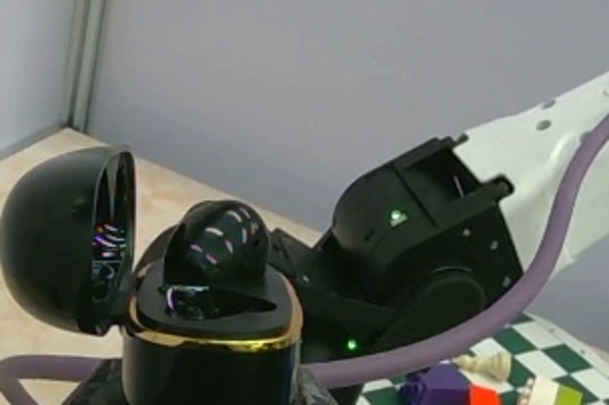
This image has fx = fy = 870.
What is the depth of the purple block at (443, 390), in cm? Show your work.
True span ≈ 5.1 cm
Endpoints: (401, 390), (467, 390)
Span in pixels = 467 - 401 = 66 px
Distance from the camera = focal length * true span / span in pixels = 870 * 5.1 / 66 = 67.2 cm
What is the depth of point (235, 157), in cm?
100.0
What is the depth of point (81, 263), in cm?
10.1
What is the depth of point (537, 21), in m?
0.801
